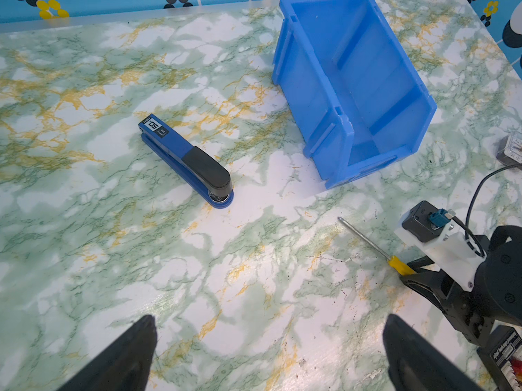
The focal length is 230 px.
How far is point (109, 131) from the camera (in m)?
0.322
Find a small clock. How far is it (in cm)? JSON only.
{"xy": [518, 151], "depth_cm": 45.4}
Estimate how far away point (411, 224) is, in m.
0.264
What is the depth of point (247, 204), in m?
0.337
